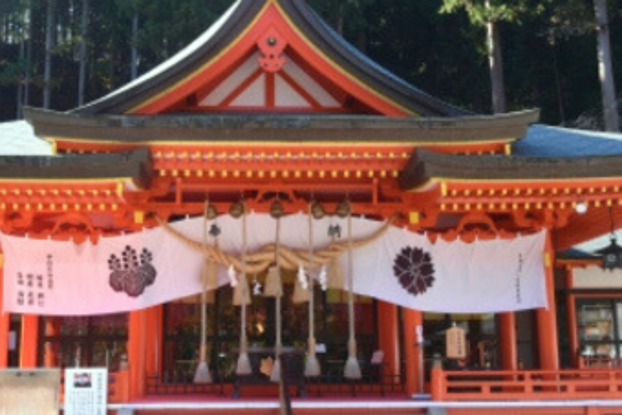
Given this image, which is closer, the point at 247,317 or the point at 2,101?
the point at 247,317

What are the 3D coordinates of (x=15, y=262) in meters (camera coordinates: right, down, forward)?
(-4.00, 0.74, 11.94)

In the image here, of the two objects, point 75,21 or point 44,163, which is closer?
point 44,163

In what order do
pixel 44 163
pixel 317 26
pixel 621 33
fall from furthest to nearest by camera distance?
pixel 621 33, pixel 317 26, pixel 44 163

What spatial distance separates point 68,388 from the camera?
1101 cm

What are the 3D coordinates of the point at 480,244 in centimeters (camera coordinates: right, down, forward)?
(237, 51, 1268)

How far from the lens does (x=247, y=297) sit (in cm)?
1212

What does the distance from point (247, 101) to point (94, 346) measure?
4470 mm

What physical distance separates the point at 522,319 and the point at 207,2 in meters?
18.4

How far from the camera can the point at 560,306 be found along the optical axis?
17.6m

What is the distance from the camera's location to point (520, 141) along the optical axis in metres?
13.7

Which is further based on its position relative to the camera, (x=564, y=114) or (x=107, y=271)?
(x=564, y=114)

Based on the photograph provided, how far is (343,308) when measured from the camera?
1354 cm

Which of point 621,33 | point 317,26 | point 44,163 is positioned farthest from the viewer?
point 621,33

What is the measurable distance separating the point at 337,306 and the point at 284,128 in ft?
11.4

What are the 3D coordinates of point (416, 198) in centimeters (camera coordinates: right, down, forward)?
(148, -13, 1269)

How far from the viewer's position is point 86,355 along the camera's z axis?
13714mm

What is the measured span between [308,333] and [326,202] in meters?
1.95

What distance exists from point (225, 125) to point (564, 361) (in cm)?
975

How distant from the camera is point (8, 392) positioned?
10.6 m

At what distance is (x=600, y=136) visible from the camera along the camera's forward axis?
13.4 m

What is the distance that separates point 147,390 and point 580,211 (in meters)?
6.49

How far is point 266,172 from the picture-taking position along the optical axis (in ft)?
39.3
